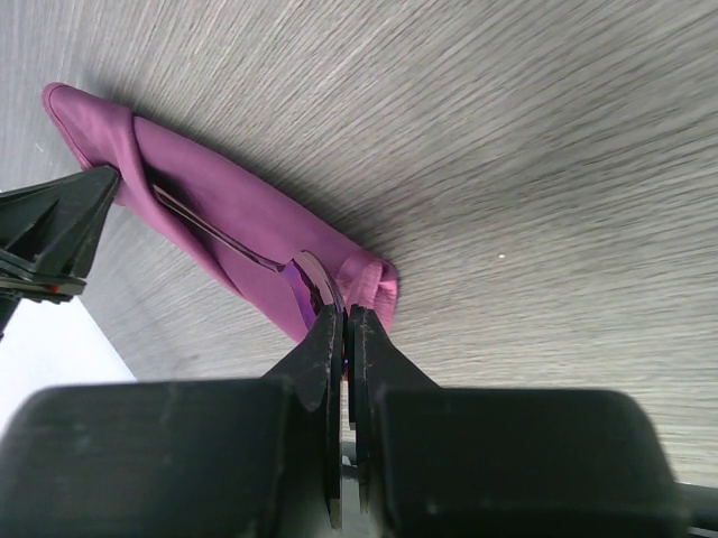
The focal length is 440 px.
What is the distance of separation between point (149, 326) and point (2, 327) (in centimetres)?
18.6

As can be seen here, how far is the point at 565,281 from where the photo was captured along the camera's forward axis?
153 mm

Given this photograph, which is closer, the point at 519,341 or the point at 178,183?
the point at 519,341

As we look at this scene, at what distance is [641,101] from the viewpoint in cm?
11.5

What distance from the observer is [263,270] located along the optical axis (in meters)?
0.24

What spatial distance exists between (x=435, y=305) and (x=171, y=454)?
0.566 feet

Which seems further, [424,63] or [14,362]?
[14,362]

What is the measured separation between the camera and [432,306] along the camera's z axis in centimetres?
19.9

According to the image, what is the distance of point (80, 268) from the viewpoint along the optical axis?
304 mm

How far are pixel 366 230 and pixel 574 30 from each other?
0.11 meters

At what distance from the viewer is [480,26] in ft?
0.43

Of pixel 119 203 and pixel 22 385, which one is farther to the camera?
pixel 22 385

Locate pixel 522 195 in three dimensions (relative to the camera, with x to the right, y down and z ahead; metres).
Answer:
(0.054, -0.025, 0.148)

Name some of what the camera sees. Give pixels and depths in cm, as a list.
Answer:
- spoon (309, 286): 15.7 cm

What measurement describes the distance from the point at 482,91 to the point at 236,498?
0.14 meters

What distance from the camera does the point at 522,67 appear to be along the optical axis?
0.13 metres

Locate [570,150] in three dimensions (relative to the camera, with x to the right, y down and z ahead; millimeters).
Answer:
(63, -36, 132)

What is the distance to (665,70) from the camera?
0.11 m
